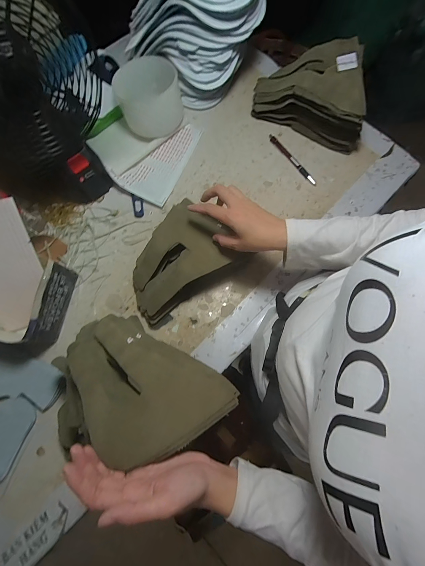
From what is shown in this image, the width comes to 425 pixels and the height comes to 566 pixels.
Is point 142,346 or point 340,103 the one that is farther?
point 340,103

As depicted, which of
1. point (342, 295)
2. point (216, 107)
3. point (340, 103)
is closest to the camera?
point (342, 295)

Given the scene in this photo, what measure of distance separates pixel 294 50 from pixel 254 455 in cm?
148.4

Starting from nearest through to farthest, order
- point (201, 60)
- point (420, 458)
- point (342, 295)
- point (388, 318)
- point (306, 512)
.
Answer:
point (420, 458), point (388, 318), point (342, 295), point (306, 512), point (201, 60)

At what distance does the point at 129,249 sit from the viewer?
0.52 metres

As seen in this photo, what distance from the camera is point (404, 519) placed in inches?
5.58

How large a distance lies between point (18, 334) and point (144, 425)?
0.33m

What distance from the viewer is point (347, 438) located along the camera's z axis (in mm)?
173

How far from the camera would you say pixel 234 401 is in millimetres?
328

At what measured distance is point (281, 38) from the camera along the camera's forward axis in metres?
1.08

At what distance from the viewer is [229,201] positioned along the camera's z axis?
38.8 centimetres

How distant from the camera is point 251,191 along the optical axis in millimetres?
544

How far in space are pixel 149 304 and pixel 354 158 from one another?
50.1 centimetres

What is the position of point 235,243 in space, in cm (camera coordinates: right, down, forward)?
(3.3, -5.8, 39.1)

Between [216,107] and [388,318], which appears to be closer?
[388,318]

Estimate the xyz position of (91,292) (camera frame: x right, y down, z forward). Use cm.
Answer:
(-22.5, 1.8, 49.8)

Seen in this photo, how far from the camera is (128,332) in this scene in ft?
1.14

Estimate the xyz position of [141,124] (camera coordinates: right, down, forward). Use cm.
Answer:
(-14.2, -31.9, 54.0)

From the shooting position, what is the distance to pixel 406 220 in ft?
1.12

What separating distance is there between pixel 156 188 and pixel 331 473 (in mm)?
519

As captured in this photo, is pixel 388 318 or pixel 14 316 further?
pixel 14 316

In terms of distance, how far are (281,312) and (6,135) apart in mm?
524

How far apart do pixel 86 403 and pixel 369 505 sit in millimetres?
279
